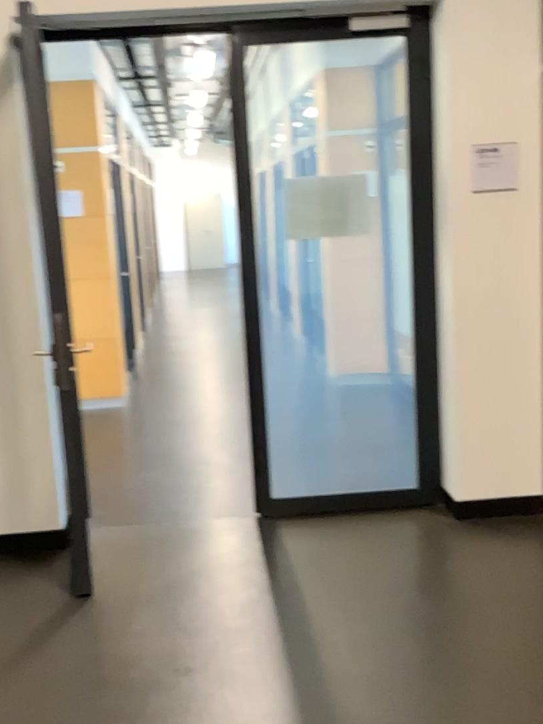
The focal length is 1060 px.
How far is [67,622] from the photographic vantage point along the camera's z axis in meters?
4.15

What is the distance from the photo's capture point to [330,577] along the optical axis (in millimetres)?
4501

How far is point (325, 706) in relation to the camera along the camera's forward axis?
11.0 ft

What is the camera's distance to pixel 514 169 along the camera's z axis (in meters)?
5.04

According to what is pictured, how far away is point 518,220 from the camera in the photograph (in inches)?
199

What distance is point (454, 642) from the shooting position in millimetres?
3807

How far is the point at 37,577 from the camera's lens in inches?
184

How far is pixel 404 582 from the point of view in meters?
4.42
